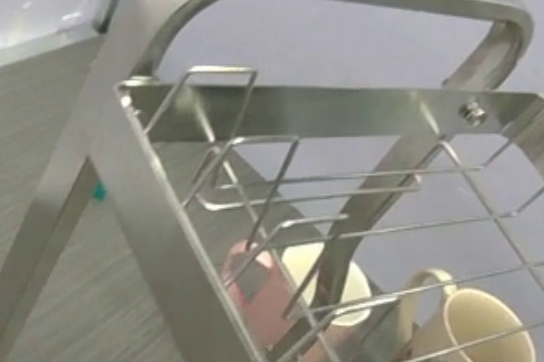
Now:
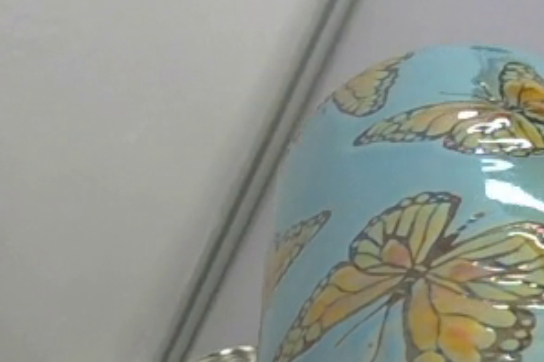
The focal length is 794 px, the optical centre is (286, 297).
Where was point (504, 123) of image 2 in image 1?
moved
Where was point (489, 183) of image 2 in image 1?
moved
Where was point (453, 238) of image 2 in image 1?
moved
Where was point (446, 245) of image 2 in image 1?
moved
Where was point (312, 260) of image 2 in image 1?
moved
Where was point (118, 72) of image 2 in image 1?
out of view
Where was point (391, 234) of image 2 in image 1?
moved
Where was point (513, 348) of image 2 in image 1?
moved
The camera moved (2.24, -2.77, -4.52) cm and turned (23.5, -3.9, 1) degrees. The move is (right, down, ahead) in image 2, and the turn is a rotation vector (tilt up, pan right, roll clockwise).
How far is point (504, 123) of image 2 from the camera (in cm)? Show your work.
In image 1: it moved, so can't triangulate
Estimated depth ≈ 13.3 cm
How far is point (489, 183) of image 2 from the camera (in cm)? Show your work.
In image 1: it moved, so can't triangulate
Estimated depth ≈ 11.7 cm
